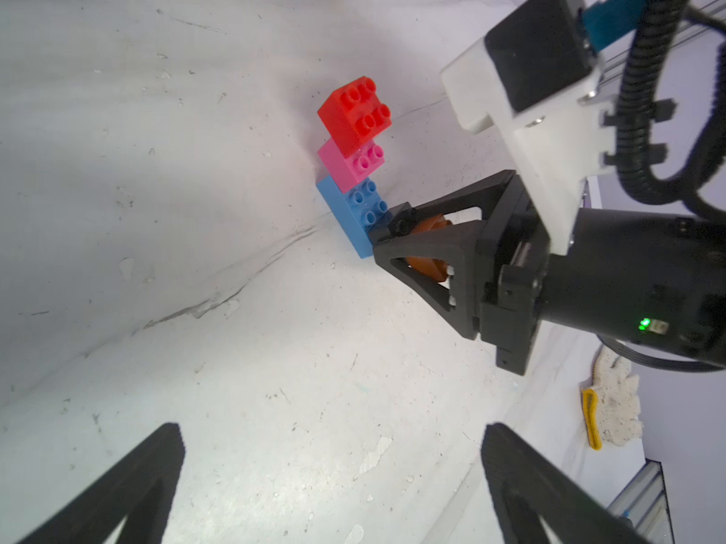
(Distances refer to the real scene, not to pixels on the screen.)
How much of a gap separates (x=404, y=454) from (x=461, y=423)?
7.2cm

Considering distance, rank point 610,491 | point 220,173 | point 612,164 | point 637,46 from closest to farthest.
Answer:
point 637,46 < point 612,164 < point 220,173 < point 610,491

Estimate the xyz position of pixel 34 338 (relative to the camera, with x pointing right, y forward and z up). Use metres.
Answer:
(-0.141, 0.120, -0.027)

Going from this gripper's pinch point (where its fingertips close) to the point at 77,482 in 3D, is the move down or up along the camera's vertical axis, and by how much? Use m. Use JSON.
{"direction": "down", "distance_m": 0.036}

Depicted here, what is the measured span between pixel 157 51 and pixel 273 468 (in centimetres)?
23.6

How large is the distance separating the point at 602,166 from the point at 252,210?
176 mm

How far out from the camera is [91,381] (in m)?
0.130

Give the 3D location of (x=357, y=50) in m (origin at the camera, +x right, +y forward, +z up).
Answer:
(-0.006, 0.267, 0.183)

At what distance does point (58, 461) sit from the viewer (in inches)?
4.72

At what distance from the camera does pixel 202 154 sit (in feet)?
0.568

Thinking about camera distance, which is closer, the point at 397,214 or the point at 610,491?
the point at 397,214

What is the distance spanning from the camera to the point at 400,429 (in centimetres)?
23.9

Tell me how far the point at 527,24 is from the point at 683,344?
0.142m

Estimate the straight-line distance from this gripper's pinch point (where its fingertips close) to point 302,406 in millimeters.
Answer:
106

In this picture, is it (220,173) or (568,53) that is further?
(220,173)

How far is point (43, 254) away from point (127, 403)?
0.243 ft

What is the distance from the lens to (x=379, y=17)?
291 mm

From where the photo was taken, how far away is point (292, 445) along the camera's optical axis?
0.184 meters

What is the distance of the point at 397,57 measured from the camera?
300mm

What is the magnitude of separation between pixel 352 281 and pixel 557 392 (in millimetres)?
333

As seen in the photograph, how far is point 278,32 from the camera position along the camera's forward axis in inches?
8.56

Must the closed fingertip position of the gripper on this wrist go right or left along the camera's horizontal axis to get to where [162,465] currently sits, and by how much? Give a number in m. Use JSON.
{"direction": "left", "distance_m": 0.047}

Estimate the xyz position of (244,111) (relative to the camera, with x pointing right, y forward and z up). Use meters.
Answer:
(-0.078, 0.193, 0.099)

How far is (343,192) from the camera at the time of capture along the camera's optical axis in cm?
21.3

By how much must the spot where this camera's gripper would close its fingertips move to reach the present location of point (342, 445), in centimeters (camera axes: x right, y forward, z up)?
(-0.6, 11.0, -6.0)

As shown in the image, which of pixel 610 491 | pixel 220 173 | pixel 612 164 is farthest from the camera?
pixel 610 491

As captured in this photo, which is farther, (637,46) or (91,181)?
(91,181)
